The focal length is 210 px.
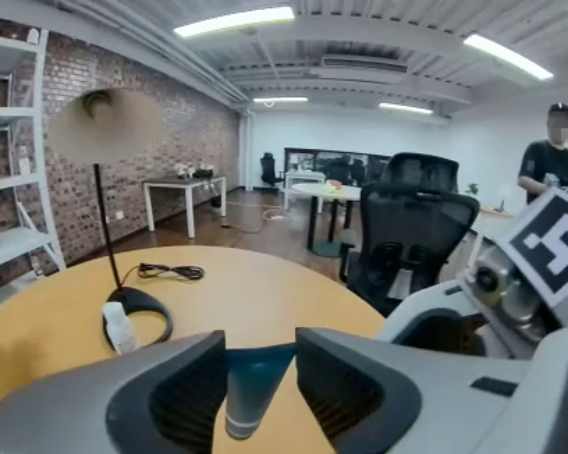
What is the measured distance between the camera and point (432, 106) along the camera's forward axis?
4.445 metres

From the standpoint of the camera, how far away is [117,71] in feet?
5.466

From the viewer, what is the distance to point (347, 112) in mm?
4973

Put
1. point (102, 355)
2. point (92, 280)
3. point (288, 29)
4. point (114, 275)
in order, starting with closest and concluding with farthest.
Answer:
point (102, 355) < point (114, 275) < point (92, 280) < point (288, 29)

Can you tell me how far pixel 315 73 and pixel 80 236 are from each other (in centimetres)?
432.8

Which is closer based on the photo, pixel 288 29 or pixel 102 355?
pixel 102 355

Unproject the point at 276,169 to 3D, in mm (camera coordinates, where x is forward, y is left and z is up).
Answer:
(5635, 192, 1586)

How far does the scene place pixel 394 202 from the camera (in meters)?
0.850

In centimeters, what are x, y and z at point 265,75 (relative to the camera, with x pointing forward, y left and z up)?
(377.2, 31.4, 313.2)

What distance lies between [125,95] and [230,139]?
565.2cm

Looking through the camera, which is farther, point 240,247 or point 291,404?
point 240,247

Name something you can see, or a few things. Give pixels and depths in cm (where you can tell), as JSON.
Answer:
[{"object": "standing person", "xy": [557, 158]}, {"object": "slim teal bottle", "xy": [248, 387]}, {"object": "office chair", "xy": [418, 220], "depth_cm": 84.6}]

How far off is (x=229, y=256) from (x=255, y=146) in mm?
5377

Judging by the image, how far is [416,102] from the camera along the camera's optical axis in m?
4.469

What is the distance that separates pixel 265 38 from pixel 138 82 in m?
1.789

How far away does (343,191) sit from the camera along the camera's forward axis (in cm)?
232.5

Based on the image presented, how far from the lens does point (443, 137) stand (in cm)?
482.3

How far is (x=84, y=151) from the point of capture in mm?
204
